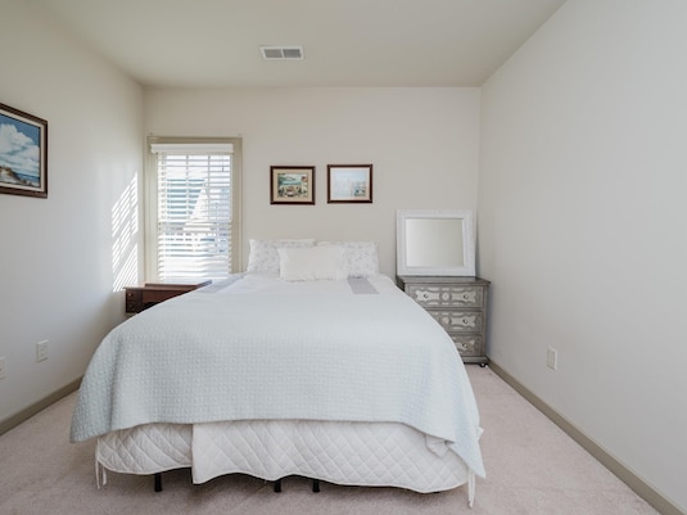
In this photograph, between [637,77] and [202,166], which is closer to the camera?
[637,77]

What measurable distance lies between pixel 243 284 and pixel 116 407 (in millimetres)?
1161

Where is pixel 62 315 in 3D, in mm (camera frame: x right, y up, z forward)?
(-1969, -402, 2381)

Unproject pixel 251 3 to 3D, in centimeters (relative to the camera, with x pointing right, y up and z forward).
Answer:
(-57, 156, 214)

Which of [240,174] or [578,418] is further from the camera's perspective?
[240,174]

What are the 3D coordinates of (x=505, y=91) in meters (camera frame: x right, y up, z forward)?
(1.33, 1.37, 2.98)

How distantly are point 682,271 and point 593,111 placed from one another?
3.22 feet

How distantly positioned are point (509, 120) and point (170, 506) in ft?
10.9

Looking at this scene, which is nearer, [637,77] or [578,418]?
[637,77]

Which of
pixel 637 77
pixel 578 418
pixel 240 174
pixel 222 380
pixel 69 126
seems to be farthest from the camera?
pixel 240 174

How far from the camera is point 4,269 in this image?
6.37ft

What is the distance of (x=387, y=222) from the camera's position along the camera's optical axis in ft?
11.6

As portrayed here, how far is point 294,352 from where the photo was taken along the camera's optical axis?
1443mm

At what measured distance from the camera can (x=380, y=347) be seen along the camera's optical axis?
4.77 ft

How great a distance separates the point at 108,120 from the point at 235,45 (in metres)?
1.24

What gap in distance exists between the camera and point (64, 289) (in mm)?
2394

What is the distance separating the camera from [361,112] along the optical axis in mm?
3441

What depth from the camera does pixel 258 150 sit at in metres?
3.43

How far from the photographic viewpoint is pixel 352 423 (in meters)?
1.45

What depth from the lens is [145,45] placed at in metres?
2.60

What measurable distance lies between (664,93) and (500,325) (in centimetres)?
192

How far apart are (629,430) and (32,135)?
143 inches

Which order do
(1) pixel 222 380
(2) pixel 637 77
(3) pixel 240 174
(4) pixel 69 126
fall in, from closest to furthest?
1. (1) pixel 222 380
2. (2) pixel 637 77
3. (4) pixel 69 126
4. (3) pixel 240 174
